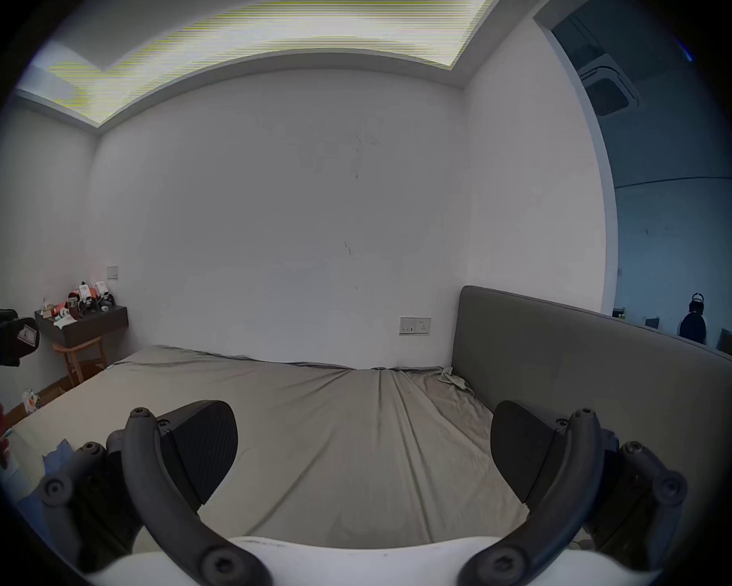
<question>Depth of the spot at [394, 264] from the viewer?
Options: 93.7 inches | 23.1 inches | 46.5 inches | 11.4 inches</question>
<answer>46.5 inches</answer>
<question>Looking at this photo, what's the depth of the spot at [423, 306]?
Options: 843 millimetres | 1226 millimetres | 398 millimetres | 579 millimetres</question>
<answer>1226 millimetres</answer>
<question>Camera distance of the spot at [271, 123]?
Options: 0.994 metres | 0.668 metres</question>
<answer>0.994 metres</answer>
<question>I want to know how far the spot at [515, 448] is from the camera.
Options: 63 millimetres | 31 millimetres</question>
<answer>63 millimetres</answer>
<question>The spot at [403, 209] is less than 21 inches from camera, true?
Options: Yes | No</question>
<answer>No</answer>
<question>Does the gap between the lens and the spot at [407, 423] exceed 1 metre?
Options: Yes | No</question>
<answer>No</answer>
